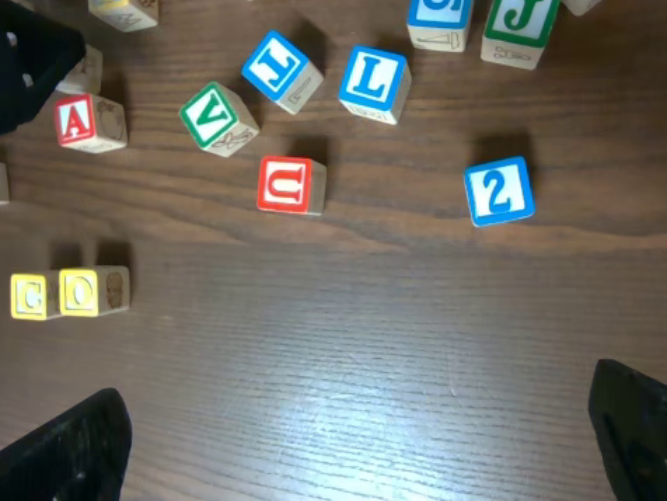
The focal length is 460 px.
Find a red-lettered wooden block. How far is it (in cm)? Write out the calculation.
Position in the image: (293, 176)
Edge pixels: (289, 213), (294, 157)
Apparent size = √((294 - 289)² + (213 - 157)²) = 56 px
Actual size ≈ 3.1 cm
Depth = focal length · actual size / apparent size = 460 · 3.1 / 56 = 25.5 cm
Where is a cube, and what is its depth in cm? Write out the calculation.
Position in the image: (217, 119)
Edge pixels: (196, 95), (240, 147)
Apparent size = √((240 - 196)² + (147 - 95)²) = 68 px
Actual size ≈ 3.9 cm
Depth = focal length · actual size / apparent size = 460 · 3.9 / 68 = 26.4 cm
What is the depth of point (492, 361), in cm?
25.6
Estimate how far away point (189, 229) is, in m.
0.30
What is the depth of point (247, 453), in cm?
29.6
